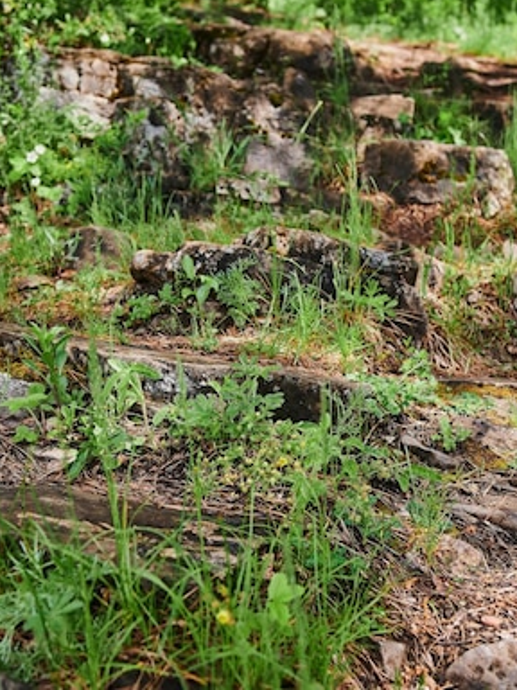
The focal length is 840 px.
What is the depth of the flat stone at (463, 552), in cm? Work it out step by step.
Edges: (436, 545), (485, 567)
Real span ≈ 16.0 cm
Span in the image = sqrt((485 - 436)^2 + (567 - 545)^2) = 54 px
Distance from the camera = focal length * real span / span in the image = 840 * 16.0 / 54 = 248.9 cm
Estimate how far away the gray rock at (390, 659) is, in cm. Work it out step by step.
Edges: (392, 640), (392, 680)
Real span ≈ 10.0 cm
Span in the image = 680 - 640 = 40 px
Distance from the camera = focal length * real span / span in the image = 840 * 10.0 / 40 = 210.0 cm
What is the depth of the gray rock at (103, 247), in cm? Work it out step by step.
Edges: (66, 248), (131, 244)
Real span ≈ 33.2 cm
Span in the image = sqrt((131 - 66)^2 + (248 - 244)^2) = 65 px
Distance from the camera = focal length * real span / span in the image = 840 * 33.2 / 65 = 429.0 cm
